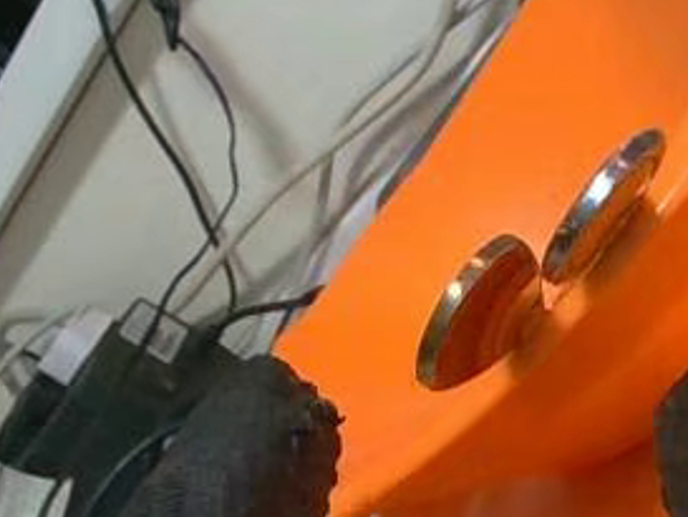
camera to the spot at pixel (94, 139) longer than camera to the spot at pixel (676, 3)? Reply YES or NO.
YES

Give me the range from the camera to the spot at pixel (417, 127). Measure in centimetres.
57.5 centimetres or so.

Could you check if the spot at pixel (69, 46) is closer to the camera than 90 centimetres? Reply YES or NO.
YES

